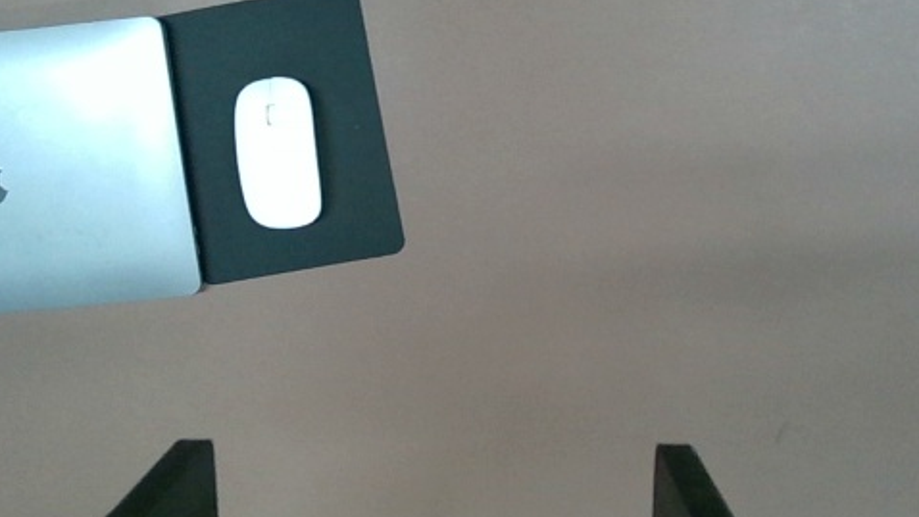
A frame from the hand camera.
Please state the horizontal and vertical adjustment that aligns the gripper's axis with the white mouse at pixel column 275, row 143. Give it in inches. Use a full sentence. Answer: To line the gripper up with the white mouse at pixel column 275, row 143 in its own frame, it should move 5.6 in left and 2.8 in up.
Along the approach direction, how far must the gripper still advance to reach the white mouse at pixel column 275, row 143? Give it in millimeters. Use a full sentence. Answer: The white mouse at pixel column 275, row 143 lies ahead of the gripper tips, along the gripper axis, by 398 mm.
